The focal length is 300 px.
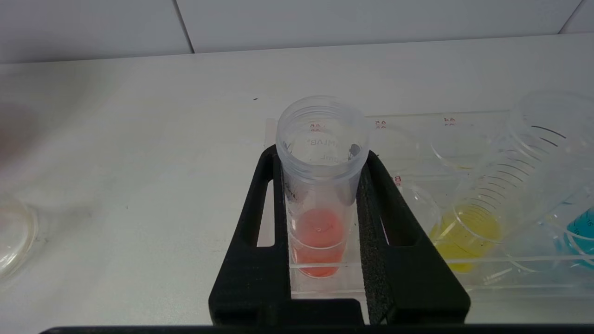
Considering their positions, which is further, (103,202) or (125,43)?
(125,43)

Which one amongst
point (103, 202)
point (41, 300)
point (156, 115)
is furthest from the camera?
point (156, 115)

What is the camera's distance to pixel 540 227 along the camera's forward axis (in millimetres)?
191

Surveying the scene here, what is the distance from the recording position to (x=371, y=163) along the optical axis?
11.2 cm

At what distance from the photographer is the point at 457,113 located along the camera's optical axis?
0.860 ft

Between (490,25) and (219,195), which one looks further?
(490,25)

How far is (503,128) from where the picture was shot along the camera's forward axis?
24.8 centimetres

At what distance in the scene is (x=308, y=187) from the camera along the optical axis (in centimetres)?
10.7

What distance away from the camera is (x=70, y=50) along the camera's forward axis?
1.091 ft

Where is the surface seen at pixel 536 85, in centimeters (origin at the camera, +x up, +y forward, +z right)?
(7.5, 27.9, 22.8)

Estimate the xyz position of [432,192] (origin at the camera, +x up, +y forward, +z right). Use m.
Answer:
(-0.020, 0.217, 0.101)

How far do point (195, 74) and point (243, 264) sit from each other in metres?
0.28

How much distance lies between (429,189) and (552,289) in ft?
0.29

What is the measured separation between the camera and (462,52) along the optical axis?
1.023 feet

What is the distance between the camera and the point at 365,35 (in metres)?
0.32

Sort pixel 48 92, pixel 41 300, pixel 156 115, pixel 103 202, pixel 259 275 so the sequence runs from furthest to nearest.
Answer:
pixel 48 92
pixel 156 115
pixel 103 202
pixel 41 300
pixel 259 275

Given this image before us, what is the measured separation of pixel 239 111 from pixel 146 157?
90mm

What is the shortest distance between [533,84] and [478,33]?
84 mm

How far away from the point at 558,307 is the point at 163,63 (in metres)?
0.39

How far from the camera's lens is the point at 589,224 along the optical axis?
0.16 metres

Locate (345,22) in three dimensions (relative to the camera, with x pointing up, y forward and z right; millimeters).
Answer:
(148, 312, 53)

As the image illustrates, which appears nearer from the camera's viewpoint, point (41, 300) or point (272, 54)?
point (41, 300)

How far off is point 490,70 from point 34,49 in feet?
1.60
